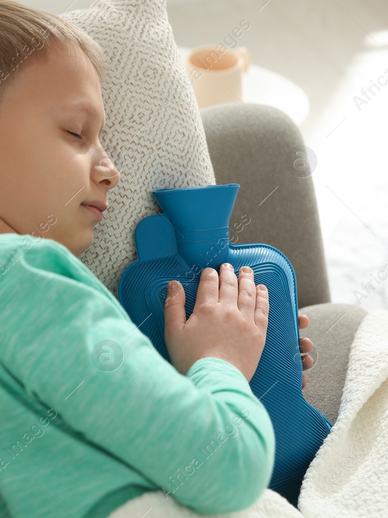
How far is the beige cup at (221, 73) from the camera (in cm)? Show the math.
Edge pixels: (186, 64), (249, 64)
True size ≈ 13.6 cm
Size in pixels = 249 - 186 = 63 px
Focal length ≈ 640 px
Distance = focal length × true size / size in pixels = 640 × 13.6 / 63 = 138.2 cm
